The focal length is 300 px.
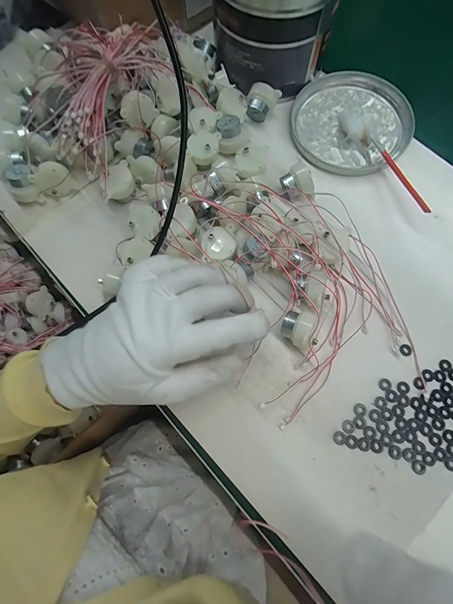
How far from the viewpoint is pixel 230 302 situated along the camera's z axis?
0.231 m

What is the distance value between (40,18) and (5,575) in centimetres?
58.2

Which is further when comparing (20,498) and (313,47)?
(313,47)

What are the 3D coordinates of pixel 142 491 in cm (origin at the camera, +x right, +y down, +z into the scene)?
(-8.8, 19.9, 32.1)

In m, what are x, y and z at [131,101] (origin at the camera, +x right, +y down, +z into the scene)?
(-0.089, -0.187, 0.285)

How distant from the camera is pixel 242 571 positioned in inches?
12.33

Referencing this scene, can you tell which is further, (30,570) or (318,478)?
(318,478)

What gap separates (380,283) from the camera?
0.919ft

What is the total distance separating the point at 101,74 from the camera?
0.901 feet

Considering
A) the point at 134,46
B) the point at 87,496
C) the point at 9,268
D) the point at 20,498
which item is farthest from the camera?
the point at 9,268

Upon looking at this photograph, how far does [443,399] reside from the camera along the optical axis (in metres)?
0.262

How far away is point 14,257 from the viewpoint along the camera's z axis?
42.0 cm

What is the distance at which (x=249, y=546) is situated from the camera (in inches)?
13.33

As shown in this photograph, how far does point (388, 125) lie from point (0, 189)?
1.492ft

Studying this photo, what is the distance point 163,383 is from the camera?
224mm

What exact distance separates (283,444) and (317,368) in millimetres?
70

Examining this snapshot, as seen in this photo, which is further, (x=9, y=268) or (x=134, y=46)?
(x=9, y=268)

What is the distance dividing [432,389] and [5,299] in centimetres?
48.4

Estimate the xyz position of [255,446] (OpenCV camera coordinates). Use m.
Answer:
(0.024, 0.120, 0.253)

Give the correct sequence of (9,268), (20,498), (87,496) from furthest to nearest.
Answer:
(9,268) > (87,496) > (20,498)

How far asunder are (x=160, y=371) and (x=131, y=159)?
21.5 centimetres

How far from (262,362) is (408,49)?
5.975ft

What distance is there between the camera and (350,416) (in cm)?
26.1
